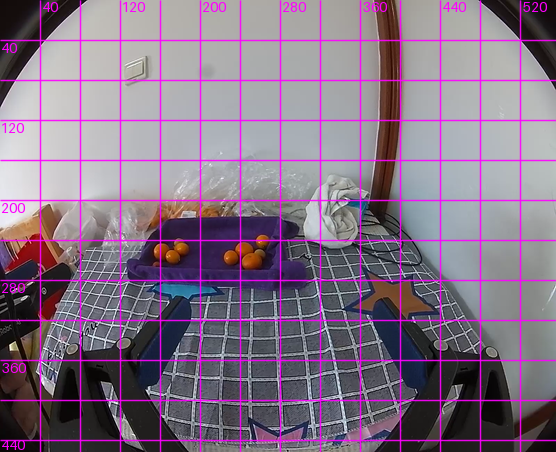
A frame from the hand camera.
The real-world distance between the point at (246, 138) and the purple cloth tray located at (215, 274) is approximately forty-two centimetres.
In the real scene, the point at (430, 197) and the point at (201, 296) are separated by sixty-one centimetres, point to point.
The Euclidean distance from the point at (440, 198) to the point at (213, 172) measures sixty-four centimetres.
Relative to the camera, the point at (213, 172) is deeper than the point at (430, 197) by fourteen centimetres.
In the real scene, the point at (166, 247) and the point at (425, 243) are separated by sixty-nine centimetres, point to point.
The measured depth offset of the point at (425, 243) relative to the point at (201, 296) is twelve centimetres.
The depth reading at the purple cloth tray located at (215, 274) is forty centimetres.
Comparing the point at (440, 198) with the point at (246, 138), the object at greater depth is the point at (246, 138).
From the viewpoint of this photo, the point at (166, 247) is forty-six centimetres away.
